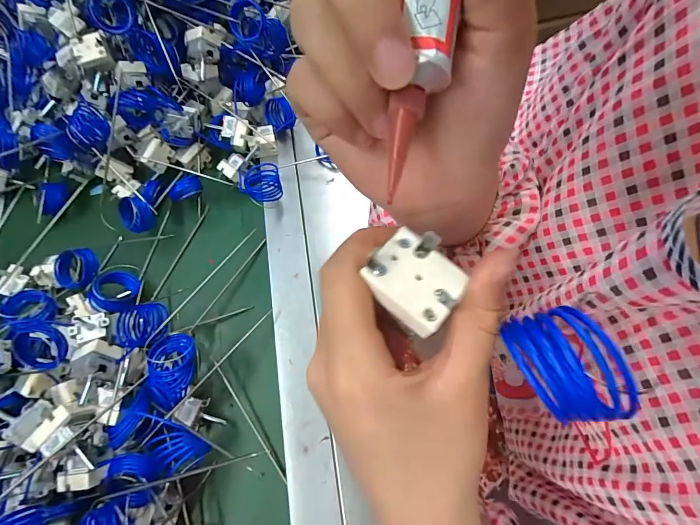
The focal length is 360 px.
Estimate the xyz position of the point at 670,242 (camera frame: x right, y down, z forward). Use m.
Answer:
(0.105, -0.007, 0.119)

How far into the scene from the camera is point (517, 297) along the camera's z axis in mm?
238

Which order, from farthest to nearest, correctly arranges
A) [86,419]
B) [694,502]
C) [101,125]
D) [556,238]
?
[101,125] > [86,419] > [556,238] > [694,502]

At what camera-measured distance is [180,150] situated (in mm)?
477

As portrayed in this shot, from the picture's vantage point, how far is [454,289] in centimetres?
13.9

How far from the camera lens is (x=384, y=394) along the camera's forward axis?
0.431 feet

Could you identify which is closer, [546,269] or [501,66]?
[501,66]

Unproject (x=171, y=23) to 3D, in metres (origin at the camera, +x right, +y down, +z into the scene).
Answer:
(-0.225, -0.301, 0.457)

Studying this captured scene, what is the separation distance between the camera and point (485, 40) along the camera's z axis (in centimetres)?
11.2

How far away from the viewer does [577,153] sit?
190 mm

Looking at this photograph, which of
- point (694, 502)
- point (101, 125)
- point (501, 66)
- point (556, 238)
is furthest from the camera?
point (101, 125)

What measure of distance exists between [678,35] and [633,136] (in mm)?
41

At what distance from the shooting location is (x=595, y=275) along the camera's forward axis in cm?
15.1

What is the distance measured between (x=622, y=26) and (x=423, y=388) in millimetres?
212

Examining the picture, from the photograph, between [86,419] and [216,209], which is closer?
[86,419]

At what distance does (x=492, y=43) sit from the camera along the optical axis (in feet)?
0.367

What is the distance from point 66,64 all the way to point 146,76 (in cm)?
9.4

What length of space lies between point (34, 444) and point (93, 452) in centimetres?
4.4

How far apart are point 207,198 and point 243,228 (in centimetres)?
6.0

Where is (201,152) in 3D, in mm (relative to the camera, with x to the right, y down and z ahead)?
(-200, -148, 488)

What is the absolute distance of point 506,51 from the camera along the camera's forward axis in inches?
4.43

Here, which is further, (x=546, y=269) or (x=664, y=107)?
(x=546, y=269)

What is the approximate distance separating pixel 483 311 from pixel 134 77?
0.494m
